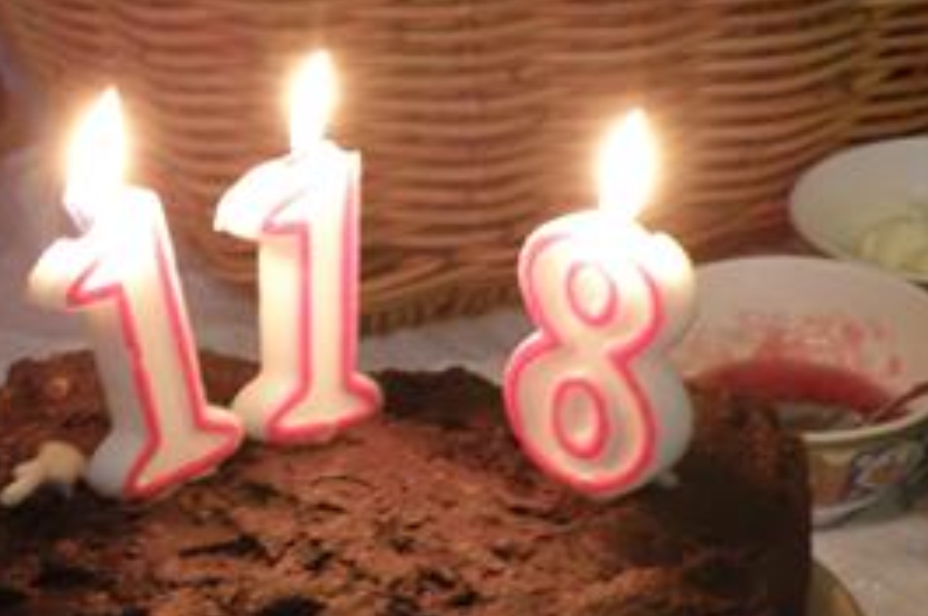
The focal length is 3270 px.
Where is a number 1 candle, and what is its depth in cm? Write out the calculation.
Location: (131, 320)
Edges: (85, 117), (169, 484)
Apparent size = √((169 − 85)² + (484 − 117)²) = 376 px
Physical size ≈ 9.6 cm
Distance = focal length × physical size / apparent size = 3270 × 9.6 / 376 = 83.5 cm
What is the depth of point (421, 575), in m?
0.83
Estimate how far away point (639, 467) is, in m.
0.84
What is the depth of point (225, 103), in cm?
111.4
